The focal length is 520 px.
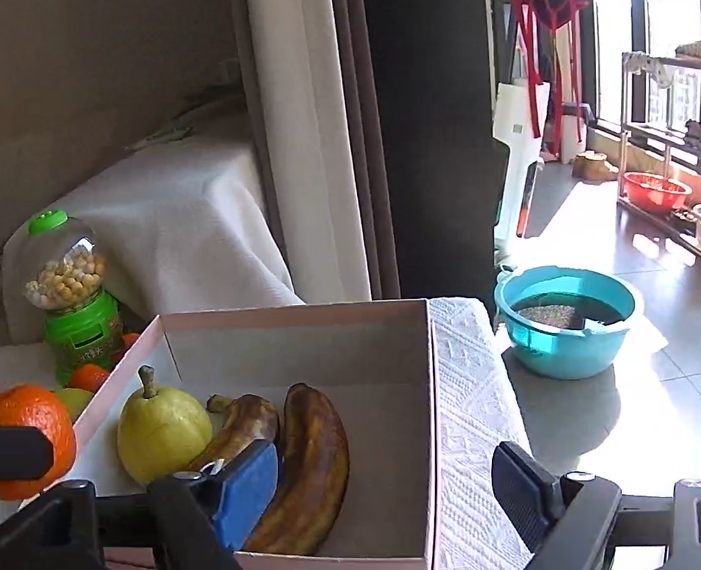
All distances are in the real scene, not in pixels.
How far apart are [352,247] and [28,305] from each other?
1.260 feet

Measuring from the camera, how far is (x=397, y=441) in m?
0.31

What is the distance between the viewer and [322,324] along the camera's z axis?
1.131ft

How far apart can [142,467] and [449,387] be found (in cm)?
20.9

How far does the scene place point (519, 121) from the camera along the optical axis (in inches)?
52.29

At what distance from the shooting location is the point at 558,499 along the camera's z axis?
0.09 meters

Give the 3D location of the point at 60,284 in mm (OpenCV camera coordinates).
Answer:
(-242, -5, 385)

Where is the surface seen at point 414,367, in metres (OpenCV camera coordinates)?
(0.044, 0.056, 0.351)

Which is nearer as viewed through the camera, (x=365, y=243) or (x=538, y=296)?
(x=365, y=243)

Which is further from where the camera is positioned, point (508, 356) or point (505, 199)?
point (505, 199)

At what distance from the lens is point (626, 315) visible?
3.851 ft

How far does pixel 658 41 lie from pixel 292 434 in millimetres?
3040

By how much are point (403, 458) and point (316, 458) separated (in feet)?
0.20

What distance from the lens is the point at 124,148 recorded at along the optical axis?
1.00 metres

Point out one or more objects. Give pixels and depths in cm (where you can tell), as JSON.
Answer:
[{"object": "larger brown banana", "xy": [311, 468], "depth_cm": 25.6}, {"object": "yellow pear", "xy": [163, 435], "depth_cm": 26.7}, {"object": "smaller brown banana", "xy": [246, 426]}, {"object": "teal basin", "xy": [566, 318]}]

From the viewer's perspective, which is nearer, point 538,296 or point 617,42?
point 538,296

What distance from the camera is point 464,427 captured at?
0.31 metres

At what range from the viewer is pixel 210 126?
2.594ft
